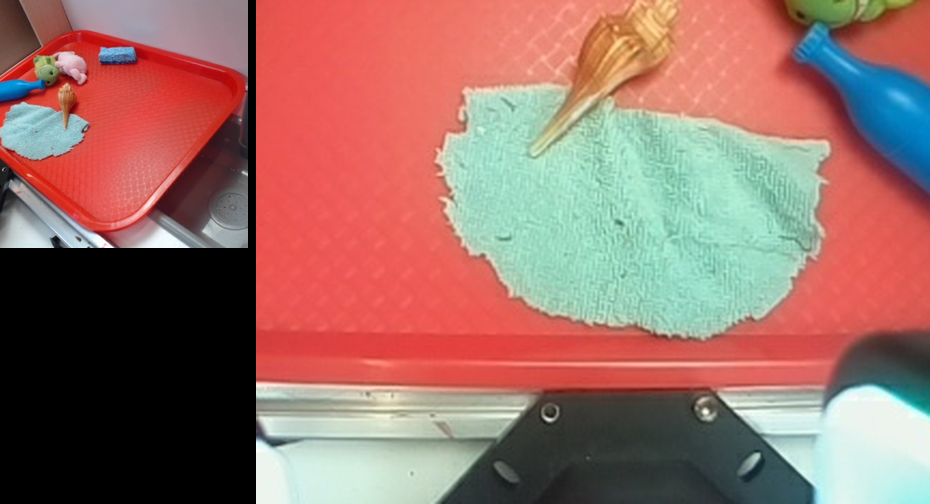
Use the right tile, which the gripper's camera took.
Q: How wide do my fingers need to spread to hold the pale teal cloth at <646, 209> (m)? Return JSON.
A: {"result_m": 0.089}
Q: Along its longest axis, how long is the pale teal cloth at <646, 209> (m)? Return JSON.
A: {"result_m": 0.158}
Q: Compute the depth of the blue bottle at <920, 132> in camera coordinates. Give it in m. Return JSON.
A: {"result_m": 0.273}
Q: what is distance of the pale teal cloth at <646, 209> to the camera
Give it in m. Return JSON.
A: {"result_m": 0.293}
